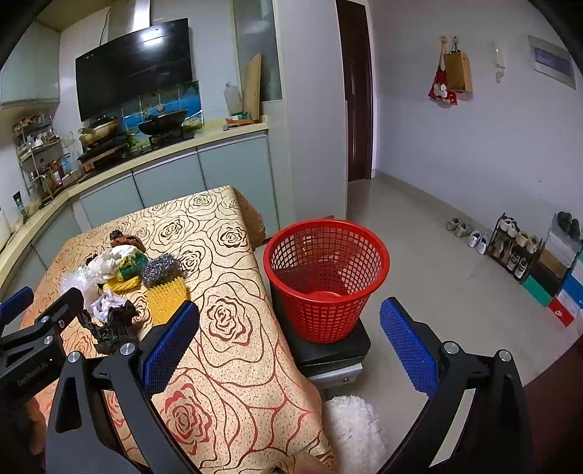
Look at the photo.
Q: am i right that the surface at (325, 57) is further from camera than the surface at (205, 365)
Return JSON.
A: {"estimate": true}
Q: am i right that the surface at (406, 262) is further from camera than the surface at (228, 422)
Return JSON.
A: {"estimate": true}
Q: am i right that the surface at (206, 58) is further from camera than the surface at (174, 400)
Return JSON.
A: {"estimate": true}
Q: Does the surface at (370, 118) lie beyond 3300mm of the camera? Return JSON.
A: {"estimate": false}
